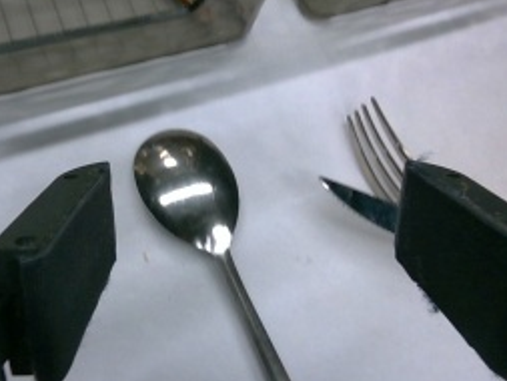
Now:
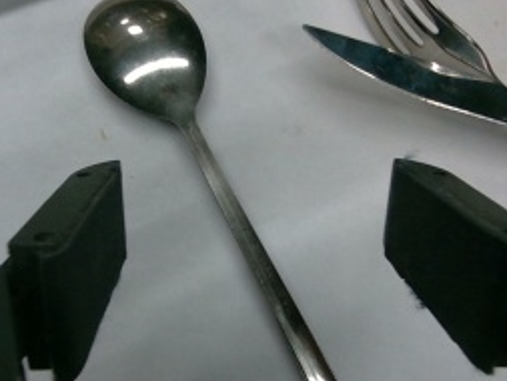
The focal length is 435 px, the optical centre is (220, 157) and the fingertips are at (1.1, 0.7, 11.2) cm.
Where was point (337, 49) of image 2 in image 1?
[346, 199]
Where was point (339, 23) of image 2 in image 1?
[341, 169]
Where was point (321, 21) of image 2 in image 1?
[328, 167]
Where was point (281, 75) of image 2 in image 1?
[295, 211]
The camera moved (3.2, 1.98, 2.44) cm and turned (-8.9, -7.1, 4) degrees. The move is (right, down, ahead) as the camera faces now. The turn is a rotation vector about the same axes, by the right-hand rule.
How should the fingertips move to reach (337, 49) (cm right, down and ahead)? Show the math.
Same point in image 1: (346, 199)
Lens distortion: small
Without the rotation = (346, 199) rotated by (8.9, 7.1, -4) degrees = (407, 120)
Parallax in y = 120 - 49 = 71 px
Pixels from centre = 120 - 157 = -37 px
Depth = (focal length × move down - pixels from centre × move ahead) / parallax = (435 × 1.98 - (-37) × 2.44) / 71 = (861.3 - (-90.28)) / 71 = 951.58 / 71 = 13.4 cm
Right of the camera = (x - centre x) × depth / focal length = (337 - 220) × 13.4 / 435 = 3.6 cm
Down from the camera = (y - centre y) × depth / focal length = (49 - 157) × 13.4 / 435 = -3.3 cm
From the fingertips = (right, down, depth) - fingertips = (3.6, -3.3, 13.4) - (1.1, 0.7, 11.2) = (2.5, -4.0, 2.2) cm
Is that point where the fingertips would close? no
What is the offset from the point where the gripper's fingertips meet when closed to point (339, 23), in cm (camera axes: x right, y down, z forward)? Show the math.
Same point in image 1: (341, 169)
Lens distortion: small
Without the rotation = (341, 169) rotated by (8.9, 7.1, -4) degrees = (401, 89)
Parallax in y = 89 - 23 = 66 px
Pixels from centre = 89 - 157 = -68 px
Depth = (focal length × move down - pixels from centre × move ahead) / parallax = (435 × 1.98 - (-68) × 2.44) / 66 = (861.3 - (-165.92)) / 66 = 1027.22 / 66 = 15.6 cm
Right of the camera = (x - centre x) × depth / focal length = (339 - 220) × 15.6 / 435 = 4.3 cm
Down from the camera = (y - centre y) × depth / focal length = (23 - 157) × 15.6 / 435 = -4.8 cm
From the fingertips = (right, down, depth) - fingertips = (4.3, -4.8, 15.6) - (1.1, 0.7, 11.2) = (3.2, -5.5, 4.4) cm
Is that point where the fingertips would close? no
